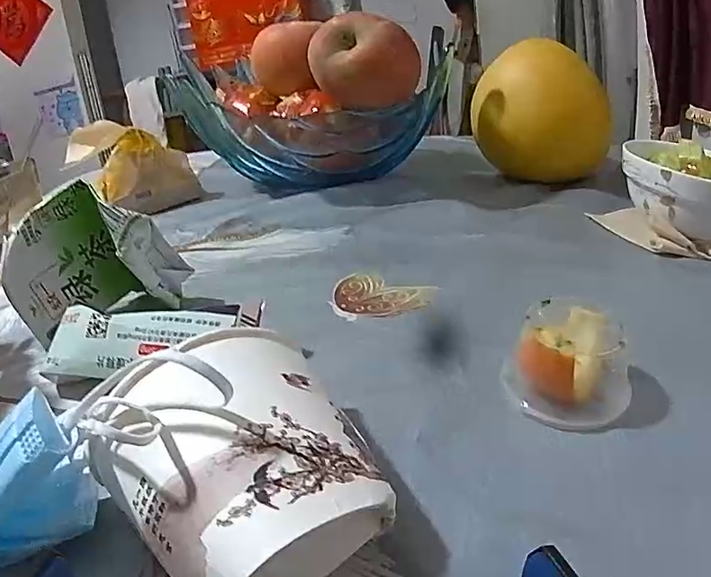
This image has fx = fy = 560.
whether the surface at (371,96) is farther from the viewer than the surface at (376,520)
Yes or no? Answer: Yes.
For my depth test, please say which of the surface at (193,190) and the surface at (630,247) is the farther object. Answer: surface at (193,190)
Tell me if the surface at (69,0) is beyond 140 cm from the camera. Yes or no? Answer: Yes.
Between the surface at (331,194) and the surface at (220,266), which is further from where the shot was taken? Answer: surface at (331,194)
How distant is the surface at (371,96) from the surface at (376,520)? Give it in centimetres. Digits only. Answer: 32.3
